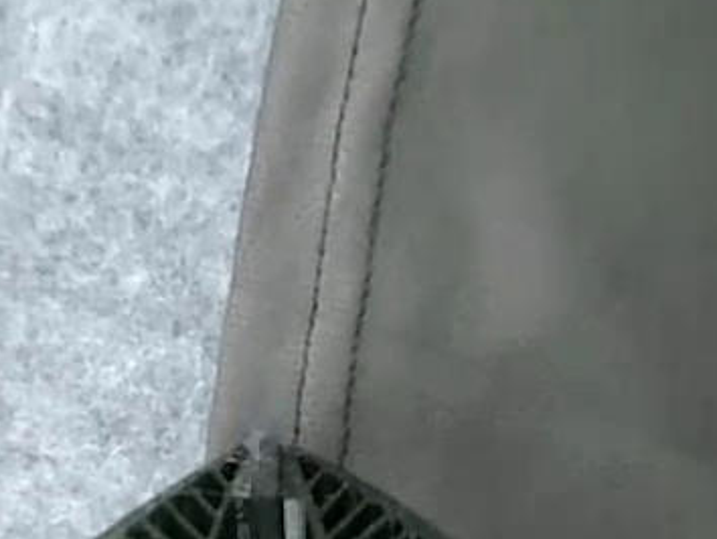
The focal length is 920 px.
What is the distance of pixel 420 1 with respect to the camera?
0.394 feet

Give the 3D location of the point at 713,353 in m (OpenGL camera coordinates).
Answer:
(0.048, -0.011, -0.127)

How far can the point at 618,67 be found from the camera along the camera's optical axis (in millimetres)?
123

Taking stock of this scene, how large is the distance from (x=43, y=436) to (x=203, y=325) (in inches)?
1.09

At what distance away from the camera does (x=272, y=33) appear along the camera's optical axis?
12.5 cm

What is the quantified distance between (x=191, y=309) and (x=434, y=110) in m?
0.043

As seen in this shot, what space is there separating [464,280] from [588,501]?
1.39 inches

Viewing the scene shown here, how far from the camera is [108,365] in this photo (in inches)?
5.02

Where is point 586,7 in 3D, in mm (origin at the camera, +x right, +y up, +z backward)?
(29, 33, -121)

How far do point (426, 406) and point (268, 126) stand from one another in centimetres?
4.3

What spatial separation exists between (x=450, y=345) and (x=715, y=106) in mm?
46

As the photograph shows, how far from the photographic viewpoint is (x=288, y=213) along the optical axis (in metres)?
0.120

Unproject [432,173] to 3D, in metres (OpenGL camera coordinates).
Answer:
(0.010, 0.013, -0.122)

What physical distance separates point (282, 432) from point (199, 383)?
0.015 m

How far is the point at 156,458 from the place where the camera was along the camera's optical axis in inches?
5.09

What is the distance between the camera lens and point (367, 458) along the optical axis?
0.409 ft

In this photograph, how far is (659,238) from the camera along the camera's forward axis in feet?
0.410

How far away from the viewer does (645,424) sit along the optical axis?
0.417ft
